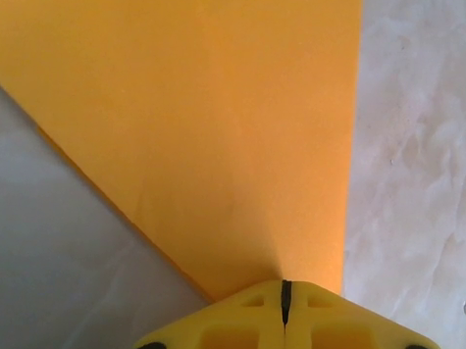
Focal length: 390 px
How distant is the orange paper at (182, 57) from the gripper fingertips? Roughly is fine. Approx. 6 cm
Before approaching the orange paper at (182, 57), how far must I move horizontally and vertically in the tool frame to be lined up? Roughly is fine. 2 cm left / 6 cm up
